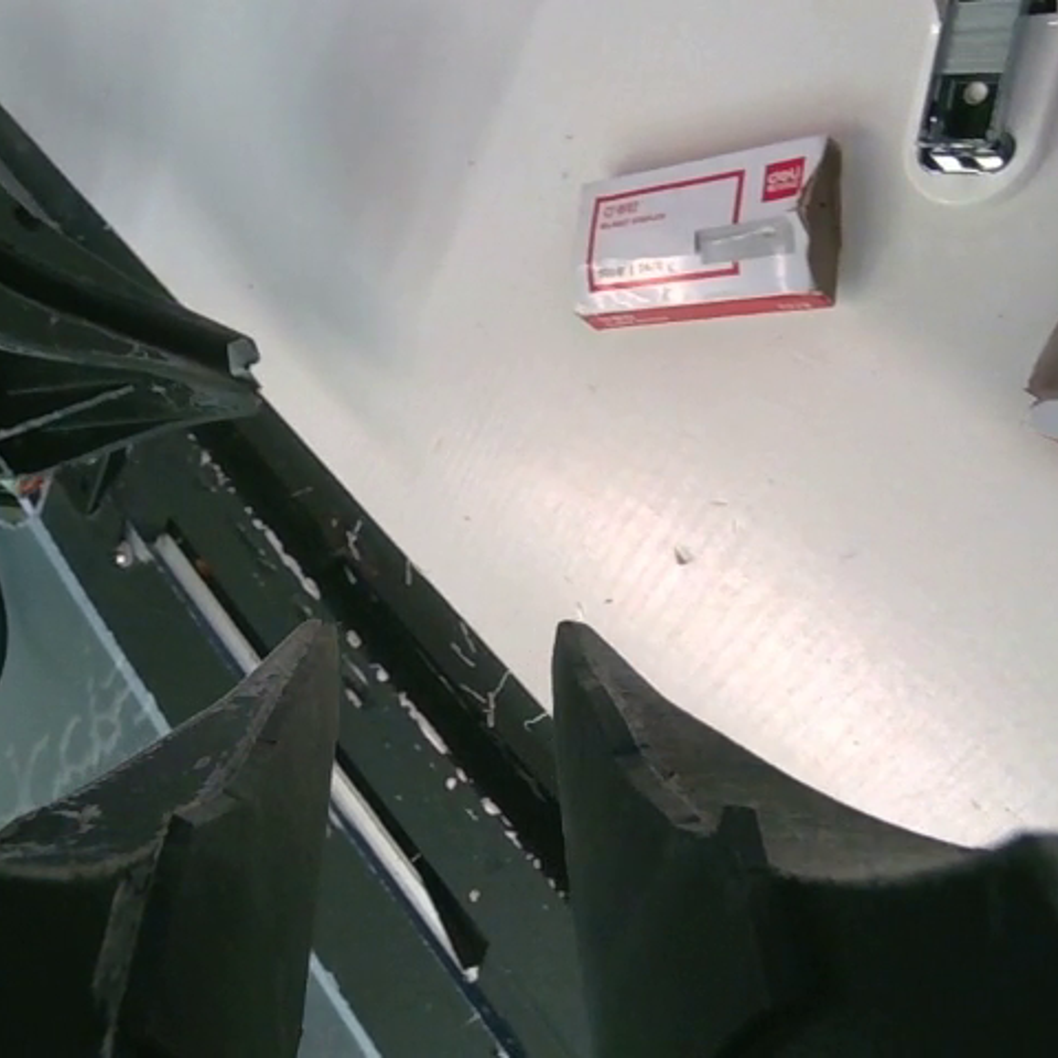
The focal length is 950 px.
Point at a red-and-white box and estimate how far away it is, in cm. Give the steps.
Position in the image: (710, 241)
Endpoints: (581, 245), (838, 220)
Span in pixels = √((838 − 581)² + (245 − 220)²) = 258 px
Real span ≈ 6.5 cm
Depth = focal length × real span ÷ span in pixels = 950 × 6.5 ÷ 258 = 23.9 cm
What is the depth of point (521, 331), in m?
0.294
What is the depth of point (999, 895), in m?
0.034
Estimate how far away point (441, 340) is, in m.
0.317
